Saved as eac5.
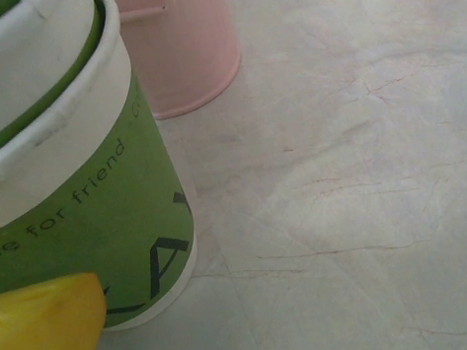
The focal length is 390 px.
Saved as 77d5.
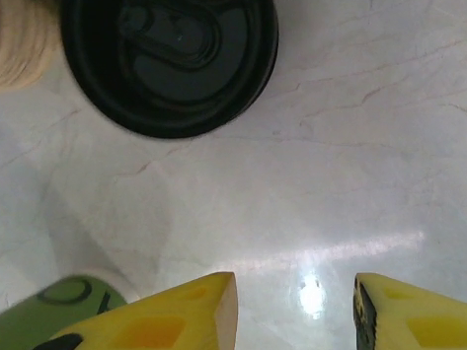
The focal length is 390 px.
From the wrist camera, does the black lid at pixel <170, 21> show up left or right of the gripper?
left

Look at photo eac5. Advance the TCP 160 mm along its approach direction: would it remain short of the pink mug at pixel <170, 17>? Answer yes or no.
No.

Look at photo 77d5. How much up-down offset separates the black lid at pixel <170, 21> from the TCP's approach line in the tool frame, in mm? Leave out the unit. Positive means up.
+45

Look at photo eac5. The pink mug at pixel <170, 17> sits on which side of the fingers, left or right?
left

